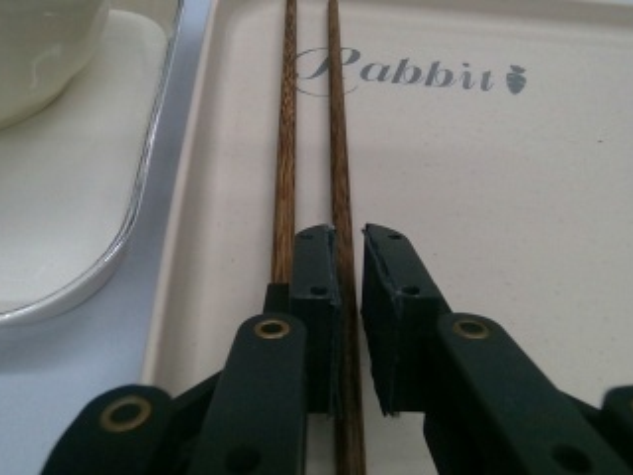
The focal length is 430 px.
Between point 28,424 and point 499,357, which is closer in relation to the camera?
point 499,357

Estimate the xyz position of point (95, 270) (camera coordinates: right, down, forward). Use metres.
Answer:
(-0.059, 0.009, 0.112)

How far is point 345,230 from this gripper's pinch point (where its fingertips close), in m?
0.009

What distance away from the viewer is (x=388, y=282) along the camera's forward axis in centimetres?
8.0

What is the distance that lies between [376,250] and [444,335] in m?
0.027

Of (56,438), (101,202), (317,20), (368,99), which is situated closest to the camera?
(56,438)

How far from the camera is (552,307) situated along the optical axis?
0.393 feet

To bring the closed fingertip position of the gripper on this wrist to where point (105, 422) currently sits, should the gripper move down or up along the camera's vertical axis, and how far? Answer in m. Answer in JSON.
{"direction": "down", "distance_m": 0.017}

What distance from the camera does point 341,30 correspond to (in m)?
0.182

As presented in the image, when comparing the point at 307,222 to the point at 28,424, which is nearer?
the point at 28,424

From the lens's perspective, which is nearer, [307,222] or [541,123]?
[307,222]

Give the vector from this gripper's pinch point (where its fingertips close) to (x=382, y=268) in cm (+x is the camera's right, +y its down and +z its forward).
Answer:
(0.6, 0.0, -2.9)

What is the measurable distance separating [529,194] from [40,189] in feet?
0.499

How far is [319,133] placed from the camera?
147 mm

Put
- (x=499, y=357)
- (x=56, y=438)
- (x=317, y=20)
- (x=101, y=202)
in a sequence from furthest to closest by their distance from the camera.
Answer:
(x=317, y=20) → (x=101, y=202) → (x=56, y=438) → (x=499, y=357)

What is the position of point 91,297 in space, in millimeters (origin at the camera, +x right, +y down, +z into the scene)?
(-58, 16, 108)

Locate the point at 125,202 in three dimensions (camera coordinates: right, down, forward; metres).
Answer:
(-0.056, -0.010, 0.124)

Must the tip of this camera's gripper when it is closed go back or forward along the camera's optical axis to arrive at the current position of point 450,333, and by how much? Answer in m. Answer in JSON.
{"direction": "back", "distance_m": 0.046}

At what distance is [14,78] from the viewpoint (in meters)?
0.103

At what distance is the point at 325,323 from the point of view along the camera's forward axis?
0.075 metres

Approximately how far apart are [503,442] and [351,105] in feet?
0.424

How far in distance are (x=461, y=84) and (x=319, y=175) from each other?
77mm

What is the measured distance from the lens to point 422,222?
0.131m

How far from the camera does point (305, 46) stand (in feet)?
0.568

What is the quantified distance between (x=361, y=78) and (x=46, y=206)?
0.386ft

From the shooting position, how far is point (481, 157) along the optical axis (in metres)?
0.149

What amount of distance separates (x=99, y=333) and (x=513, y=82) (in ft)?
0.570
